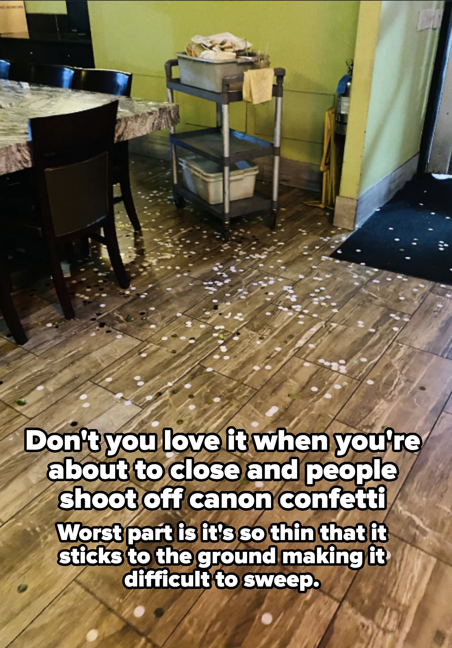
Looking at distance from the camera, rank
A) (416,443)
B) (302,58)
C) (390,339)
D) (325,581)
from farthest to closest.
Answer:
(302,58)
(390,339)
(416,443)
(325,581)

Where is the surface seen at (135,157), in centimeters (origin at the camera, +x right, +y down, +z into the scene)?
(-77, -142, 434)

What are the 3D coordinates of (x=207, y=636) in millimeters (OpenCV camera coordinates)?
(-41, 707, 1149)

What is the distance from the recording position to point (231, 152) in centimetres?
276

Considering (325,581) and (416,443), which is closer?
(325,581)

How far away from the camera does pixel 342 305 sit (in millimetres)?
2340

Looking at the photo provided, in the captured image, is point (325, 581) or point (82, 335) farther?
point (82, 335)

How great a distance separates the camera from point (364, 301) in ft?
7.79

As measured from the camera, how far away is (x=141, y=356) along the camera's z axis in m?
2.01

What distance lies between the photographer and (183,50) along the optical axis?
327 centimetres

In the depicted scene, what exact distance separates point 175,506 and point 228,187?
182 cm

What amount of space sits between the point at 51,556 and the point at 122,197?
202cm

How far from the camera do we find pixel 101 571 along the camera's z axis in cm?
129

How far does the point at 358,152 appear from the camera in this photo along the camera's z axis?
2.84 metres

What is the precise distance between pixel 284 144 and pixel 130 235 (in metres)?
1.40

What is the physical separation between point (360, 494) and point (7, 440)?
1.11m

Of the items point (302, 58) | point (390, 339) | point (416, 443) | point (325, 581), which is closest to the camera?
point (325, 581)

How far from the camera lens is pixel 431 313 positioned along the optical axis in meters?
2.27

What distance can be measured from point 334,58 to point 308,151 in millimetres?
609

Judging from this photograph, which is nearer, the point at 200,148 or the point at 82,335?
the point at 82,335

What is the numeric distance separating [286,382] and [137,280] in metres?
1.05

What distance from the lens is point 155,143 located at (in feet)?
13.9

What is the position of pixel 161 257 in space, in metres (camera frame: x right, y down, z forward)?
(-0.35, -0.36, 2.77)
